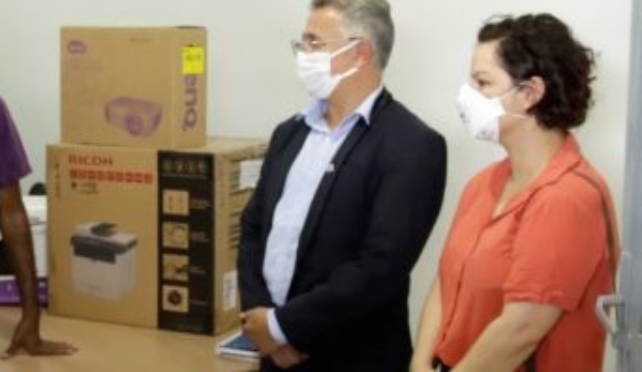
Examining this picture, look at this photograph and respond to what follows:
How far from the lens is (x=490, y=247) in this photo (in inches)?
92.4

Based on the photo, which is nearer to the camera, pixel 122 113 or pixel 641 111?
pixel 641 111

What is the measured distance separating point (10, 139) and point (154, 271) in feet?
2.06

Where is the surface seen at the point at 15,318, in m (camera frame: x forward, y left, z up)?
(3.68, 0.89, -0.38)

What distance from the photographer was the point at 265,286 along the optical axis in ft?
9.56

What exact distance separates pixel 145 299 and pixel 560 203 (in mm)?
1595

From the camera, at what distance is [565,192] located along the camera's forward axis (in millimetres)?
2254

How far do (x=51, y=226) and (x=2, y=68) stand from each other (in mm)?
2600

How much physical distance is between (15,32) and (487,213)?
397 cm

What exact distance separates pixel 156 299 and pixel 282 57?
103cm

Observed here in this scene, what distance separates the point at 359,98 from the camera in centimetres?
285

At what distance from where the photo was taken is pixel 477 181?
8.19 ft

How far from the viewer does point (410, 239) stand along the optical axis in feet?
8.99

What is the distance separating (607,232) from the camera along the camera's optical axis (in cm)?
233

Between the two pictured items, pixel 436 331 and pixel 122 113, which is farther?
pixel 122 113

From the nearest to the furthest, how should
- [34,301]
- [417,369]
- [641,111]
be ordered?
[641,111] < [417,369] < [34,301]

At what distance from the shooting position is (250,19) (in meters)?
4.33

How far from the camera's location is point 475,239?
2.41 m

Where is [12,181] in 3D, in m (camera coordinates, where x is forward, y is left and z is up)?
(3.10, 0.76, 0.01)

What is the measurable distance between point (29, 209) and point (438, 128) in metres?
1.29

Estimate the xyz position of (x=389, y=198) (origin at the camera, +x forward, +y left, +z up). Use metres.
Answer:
(2.73, -0.14, -0.03)

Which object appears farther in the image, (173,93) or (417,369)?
(173,93)

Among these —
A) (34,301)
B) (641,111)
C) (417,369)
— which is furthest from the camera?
(34,301)
